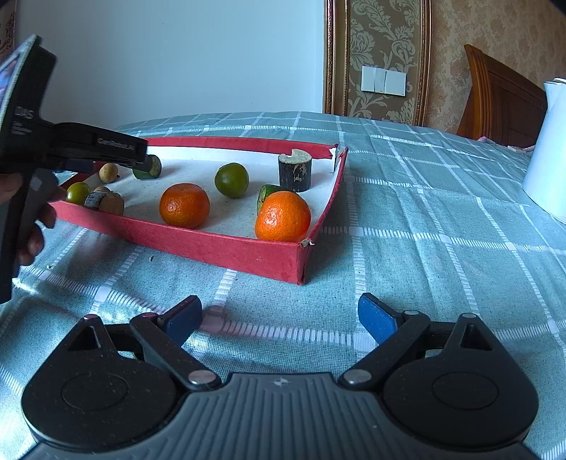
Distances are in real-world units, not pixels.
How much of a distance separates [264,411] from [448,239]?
0.761ft

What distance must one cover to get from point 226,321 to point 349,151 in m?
0.33

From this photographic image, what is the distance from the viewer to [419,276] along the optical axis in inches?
6.96

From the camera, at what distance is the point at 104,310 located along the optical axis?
0.15 m

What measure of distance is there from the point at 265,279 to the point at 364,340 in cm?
7.8

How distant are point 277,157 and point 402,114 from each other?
0.76 metres

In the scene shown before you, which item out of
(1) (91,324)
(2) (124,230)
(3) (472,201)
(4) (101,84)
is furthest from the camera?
(4) (101,84)

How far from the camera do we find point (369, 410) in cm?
4.4

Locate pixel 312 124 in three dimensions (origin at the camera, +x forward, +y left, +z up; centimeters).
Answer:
(51.1, -6.6, 23.0)

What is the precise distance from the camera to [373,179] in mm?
305

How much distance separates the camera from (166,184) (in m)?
0.29

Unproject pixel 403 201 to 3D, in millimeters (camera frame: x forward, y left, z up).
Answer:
(263, -132, 38)

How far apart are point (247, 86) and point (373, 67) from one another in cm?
42.8

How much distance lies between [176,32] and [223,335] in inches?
36.96

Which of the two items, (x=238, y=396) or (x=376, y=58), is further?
(x=376, y=58)

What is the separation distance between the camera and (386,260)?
7.53 inches

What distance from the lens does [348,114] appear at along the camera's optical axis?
811 millimetres

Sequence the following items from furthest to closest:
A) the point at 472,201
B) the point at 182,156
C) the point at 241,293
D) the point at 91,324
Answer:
the point at 182,156 > the point at 472,201 > the point at 241,293 > the point at 91,324

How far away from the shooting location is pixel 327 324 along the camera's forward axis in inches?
5.82

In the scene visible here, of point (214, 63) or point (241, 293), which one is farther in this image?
point (214, 63)

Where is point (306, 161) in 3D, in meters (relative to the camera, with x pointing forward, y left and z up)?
(0.256, -0.026, 0.074)

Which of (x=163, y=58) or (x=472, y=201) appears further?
(x=163, y=58)

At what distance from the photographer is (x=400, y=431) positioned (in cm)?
3.7
